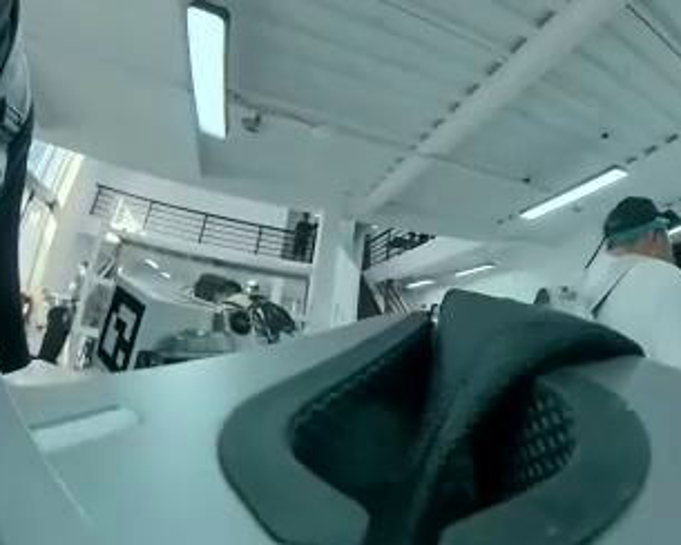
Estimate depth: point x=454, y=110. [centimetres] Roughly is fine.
About 222 cm.
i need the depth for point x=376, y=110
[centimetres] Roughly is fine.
Depth: 240 cm.
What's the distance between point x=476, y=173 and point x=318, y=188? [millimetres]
Somewhere around 1867 mm.
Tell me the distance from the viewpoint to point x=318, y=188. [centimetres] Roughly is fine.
400 cm from the camera.
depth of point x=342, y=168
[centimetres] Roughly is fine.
Close to 348 cm.
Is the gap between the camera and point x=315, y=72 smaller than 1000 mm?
no
